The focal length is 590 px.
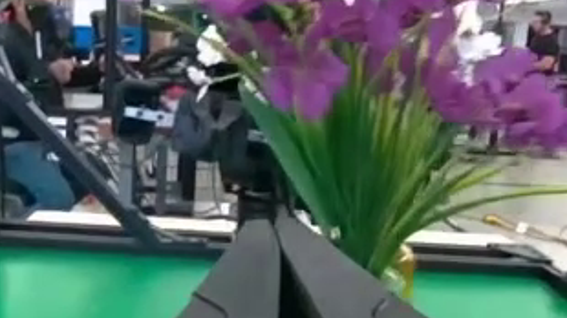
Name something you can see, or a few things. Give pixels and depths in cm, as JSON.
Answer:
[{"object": "magenta flowers", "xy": [344, 4], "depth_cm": 24.5}]

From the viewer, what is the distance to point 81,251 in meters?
0.738

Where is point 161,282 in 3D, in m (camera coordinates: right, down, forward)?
(-0.142, 0.143, 0.675)

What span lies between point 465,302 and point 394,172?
456 mm

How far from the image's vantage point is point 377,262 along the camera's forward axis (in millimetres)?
321

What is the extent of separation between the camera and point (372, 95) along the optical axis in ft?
0.921

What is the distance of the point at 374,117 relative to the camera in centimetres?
28.7

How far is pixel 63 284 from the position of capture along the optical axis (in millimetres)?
642

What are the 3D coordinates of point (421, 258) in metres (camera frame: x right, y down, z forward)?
(0.174, 0.128, 0.793)

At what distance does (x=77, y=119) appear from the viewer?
6.867 feet

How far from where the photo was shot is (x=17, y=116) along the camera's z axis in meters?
0.757

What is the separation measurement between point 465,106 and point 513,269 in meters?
0.593

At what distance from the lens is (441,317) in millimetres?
657

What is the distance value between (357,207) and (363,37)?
0.093 meters
